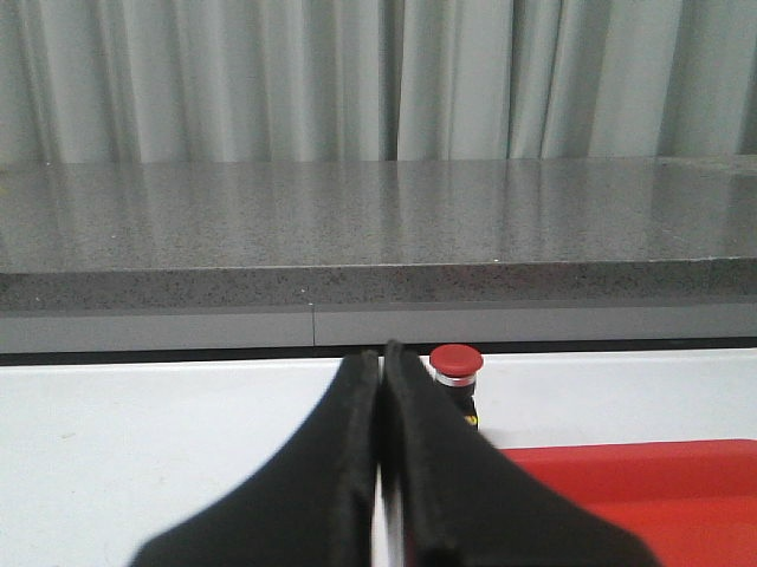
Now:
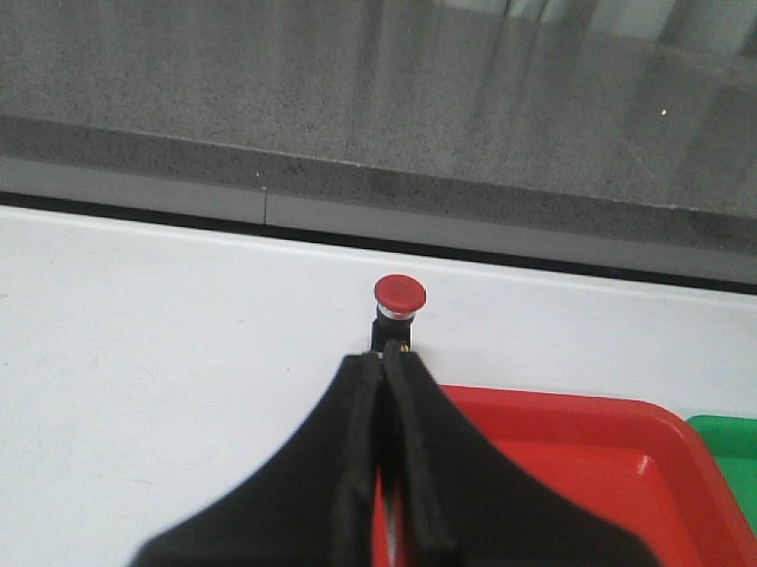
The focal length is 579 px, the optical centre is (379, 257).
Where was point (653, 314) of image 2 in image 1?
[729, 371]
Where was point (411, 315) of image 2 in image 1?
[471, 381]
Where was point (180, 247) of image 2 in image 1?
[236, 374]
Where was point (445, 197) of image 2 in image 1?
[484, 285]
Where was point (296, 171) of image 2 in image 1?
[338, 282]
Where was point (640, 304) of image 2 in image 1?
[712, 364]
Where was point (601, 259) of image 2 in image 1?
[657, 328]
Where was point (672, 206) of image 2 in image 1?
[710, 258]
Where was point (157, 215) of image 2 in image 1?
[213, 351]
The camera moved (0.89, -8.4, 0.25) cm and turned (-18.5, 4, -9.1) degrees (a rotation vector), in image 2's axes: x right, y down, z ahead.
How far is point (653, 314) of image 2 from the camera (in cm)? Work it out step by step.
In image 1: (729, 371)
Lens distortion: small
With the camera's turn undone = (729, 371) rotated by (18.5, -4, 9.1) degrees = (662, 230)
Parallax in y = 230 - 314 = -84 px
Pixels from centre = 230 - 257 = -27 px
Depth = (focal length * move down - pixels from centre * move ahead) / parallax = (579 * (-8.4) - (-27) * 0.25) / (-84) = (-4863.6 - (-6.75)) / (-84) = -4856.85 / (-84) = 57.8 cm
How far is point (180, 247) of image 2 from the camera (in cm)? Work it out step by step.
In image 1: (236, 374)
Lens distortion: small
With the camera's turn undone = (236, 374) rotated by (18.5, -4, 9.1) degrees = (191, 159)
Parallax in y = 159 - 247 = -88 px
Pixels from centre = 159 - 257 = -98 px
Depth = (focal length * move down - pixels from centre * move ahead) / parallax = (579 * (-8.4) - (-98) * 0.25) / (-88) = (-4863.6 - (-24.5)) / (-88) = -4839.1 / (-88) = 55.0 cm
